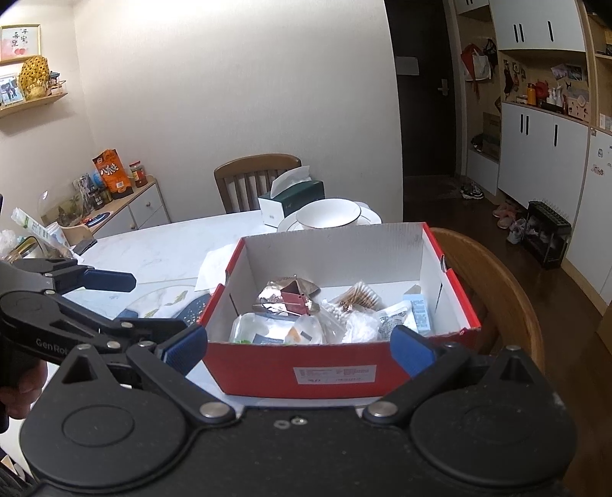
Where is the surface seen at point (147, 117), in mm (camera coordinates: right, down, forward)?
(-788, -745, 1183)

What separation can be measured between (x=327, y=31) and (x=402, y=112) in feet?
5.975

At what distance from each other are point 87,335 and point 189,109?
1.394m

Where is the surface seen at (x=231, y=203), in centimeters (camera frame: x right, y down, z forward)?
(-35.9, -29.9, 143.1)

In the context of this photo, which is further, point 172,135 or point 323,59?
point 172,135

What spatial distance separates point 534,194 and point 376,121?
1427 mm

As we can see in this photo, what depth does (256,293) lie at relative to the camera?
476 millimetres

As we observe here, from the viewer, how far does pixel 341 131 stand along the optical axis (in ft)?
4.072

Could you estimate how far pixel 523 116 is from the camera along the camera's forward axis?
1.427 meters

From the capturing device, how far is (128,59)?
0.984 metres

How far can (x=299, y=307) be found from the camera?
35.5cm

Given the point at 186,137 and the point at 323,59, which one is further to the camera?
the point at 186,137

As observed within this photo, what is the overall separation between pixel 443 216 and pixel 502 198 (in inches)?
26.84

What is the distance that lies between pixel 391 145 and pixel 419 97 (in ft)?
5.715

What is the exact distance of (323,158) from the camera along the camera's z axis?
4.329 feet

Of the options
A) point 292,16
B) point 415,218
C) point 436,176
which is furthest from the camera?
point 436,176

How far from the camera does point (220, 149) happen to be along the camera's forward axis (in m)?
1.299

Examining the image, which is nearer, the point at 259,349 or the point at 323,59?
the point at 259,349

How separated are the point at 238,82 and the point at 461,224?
74.05 inches

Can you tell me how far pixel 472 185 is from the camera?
2393 mm

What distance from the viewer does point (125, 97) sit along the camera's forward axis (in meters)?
1.105

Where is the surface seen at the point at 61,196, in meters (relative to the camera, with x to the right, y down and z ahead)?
(-1.121, -0.305, 0.962)

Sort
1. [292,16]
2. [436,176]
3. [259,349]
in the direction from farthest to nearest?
[436,176]
[292,16]
[259,349]
